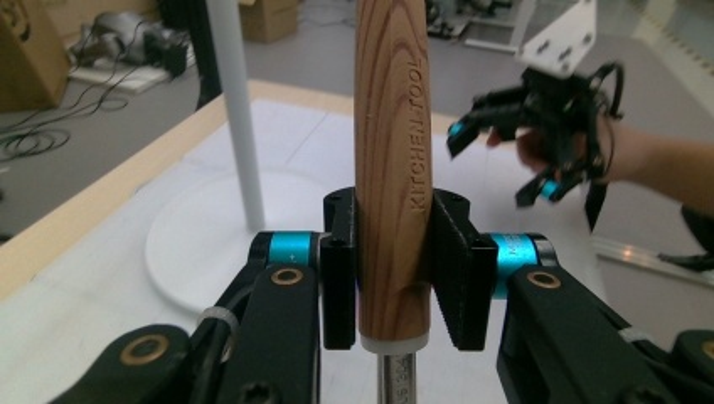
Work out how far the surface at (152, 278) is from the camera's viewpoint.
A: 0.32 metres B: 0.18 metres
A
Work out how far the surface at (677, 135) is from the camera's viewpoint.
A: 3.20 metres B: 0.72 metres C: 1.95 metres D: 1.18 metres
C
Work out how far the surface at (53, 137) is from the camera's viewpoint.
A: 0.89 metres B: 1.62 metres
B
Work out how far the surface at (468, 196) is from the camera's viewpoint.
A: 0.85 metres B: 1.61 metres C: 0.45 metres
C
